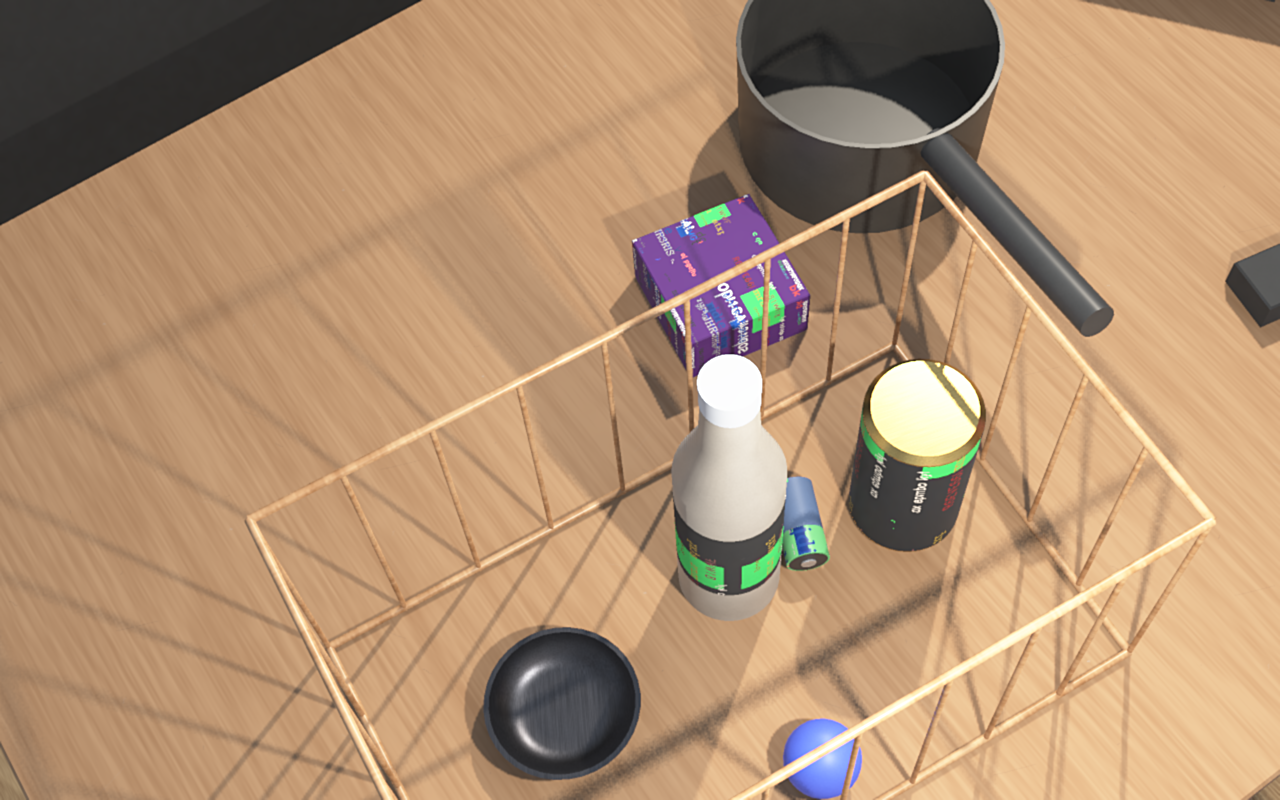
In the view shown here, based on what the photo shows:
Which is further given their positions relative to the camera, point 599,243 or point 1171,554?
point 599,243

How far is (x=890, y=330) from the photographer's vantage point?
3.375 feet

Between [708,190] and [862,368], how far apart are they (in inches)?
6.70

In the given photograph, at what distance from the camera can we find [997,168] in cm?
108.6

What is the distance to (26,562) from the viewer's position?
979mm

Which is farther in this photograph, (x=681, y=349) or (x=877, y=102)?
(x=877, y=102)

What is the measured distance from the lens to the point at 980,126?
102.1 cm

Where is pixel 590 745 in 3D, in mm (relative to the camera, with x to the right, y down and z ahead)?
(-28, 194, 903)

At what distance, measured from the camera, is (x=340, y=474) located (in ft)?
2.59

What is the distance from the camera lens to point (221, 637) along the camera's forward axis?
3.114ft

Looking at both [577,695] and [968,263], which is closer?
[968,263]

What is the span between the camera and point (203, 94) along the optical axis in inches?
52.62

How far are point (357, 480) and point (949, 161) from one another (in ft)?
1.35

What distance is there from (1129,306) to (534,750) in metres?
0.47

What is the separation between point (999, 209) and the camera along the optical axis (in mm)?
940

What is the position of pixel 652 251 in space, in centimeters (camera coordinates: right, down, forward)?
(0.8, -9.4, 101.5)

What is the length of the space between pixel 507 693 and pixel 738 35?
1.441 ft
